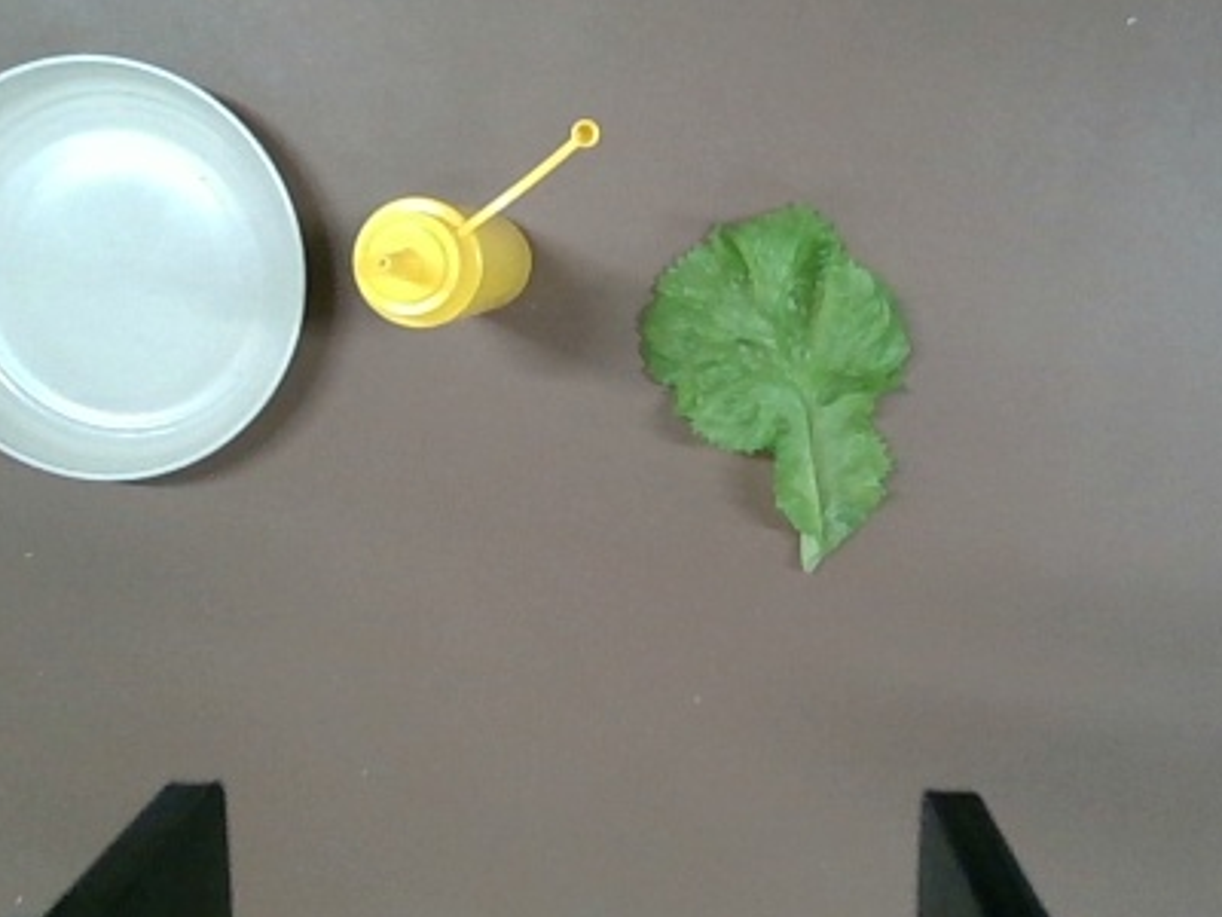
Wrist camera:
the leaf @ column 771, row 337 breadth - 0.142 m
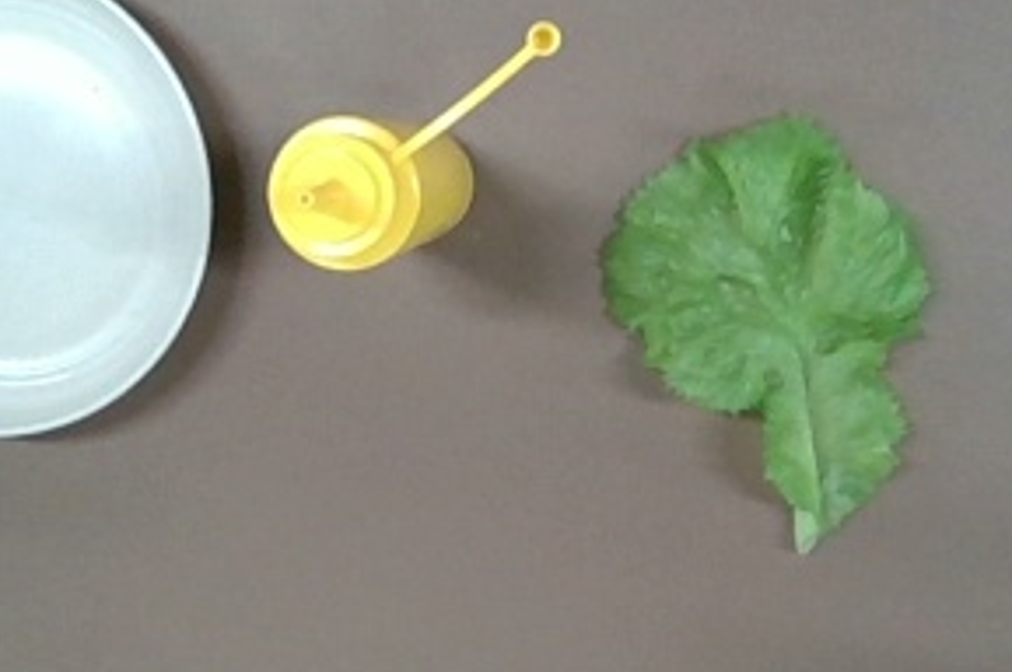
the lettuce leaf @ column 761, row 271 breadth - 0.142 m
